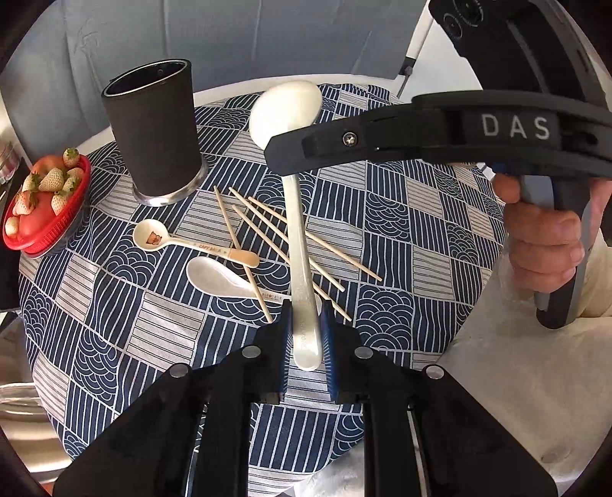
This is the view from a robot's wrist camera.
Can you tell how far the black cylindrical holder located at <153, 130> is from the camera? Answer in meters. Roughly 0.179 meters
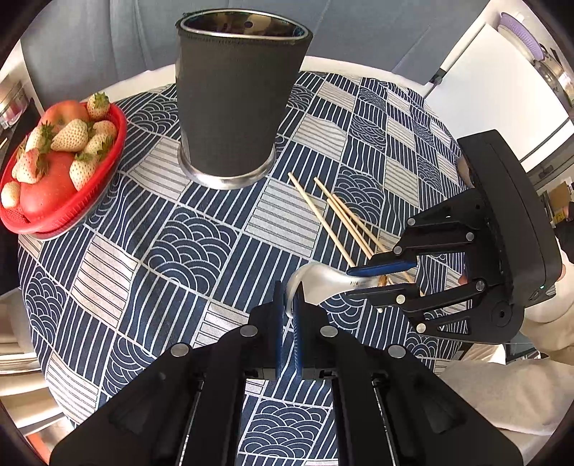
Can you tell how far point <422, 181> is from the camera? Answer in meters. Roughly 0.333 meters
